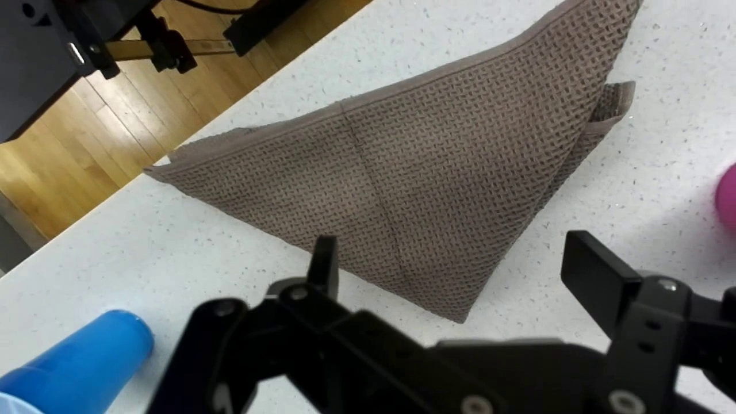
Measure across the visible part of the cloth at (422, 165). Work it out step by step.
True size ≈ 15.6 cm
Opposite edges: (392, 84), (474, 301)
Size in pixels = √((474 − 392)² + (301 − 84)²) = 232 px
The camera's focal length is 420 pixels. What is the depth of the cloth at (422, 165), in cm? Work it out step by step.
Distance from the camera = focal length × true size / size in pixels = 420 × 15.6 / 232 = 28.2 cm
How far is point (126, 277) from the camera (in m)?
0.382
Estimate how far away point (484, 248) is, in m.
0.270
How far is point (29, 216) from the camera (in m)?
1.516
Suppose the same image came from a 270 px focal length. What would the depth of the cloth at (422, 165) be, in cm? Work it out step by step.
Distance from the camera = focal length × true size / size in pixels = 270 × 15.6 / 232 = 18.2 cm
